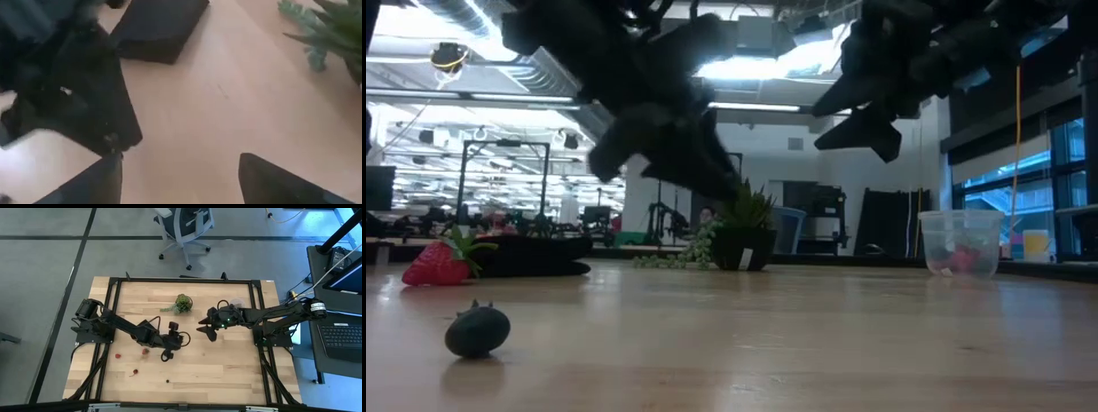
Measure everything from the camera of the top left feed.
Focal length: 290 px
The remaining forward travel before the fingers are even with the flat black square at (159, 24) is 11.6 inches.
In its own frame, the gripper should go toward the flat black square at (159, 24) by 0.4 inches to the left and 1.7 inches up.
